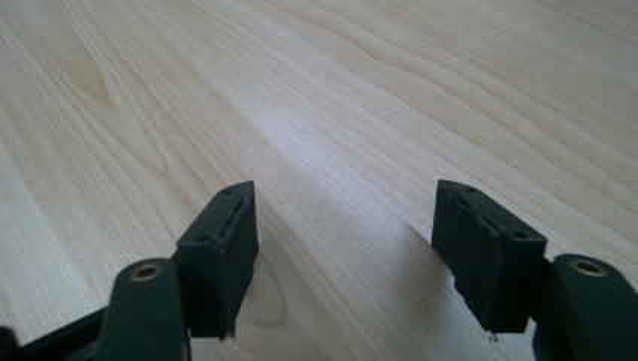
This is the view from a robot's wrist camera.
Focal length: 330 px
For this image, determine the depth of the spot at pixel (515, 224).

About 67 millimeters from the camera.

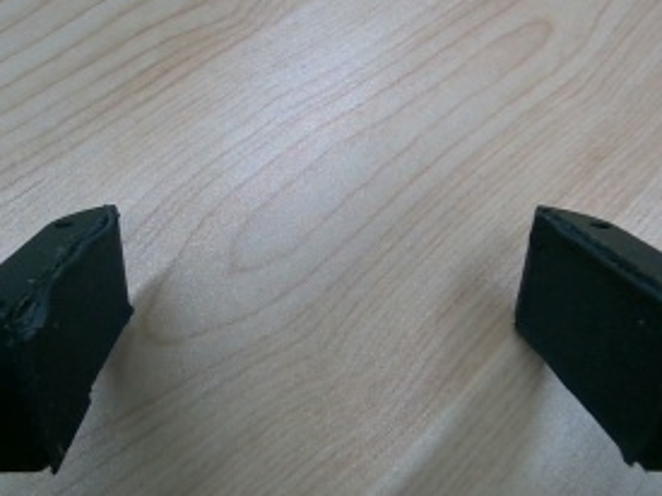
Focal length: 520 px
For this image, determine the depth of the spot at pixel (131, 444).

About 91 millimeters from the camera.

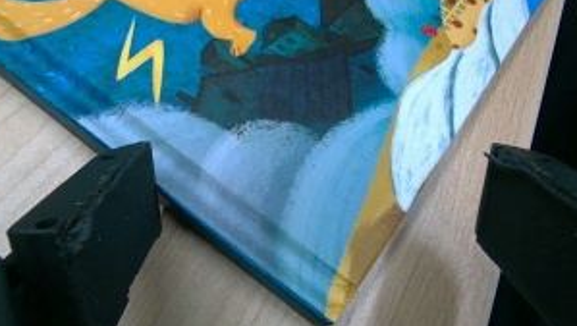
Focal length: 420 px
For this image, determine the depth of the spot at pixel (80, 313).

About 62 millimeters from the camera.

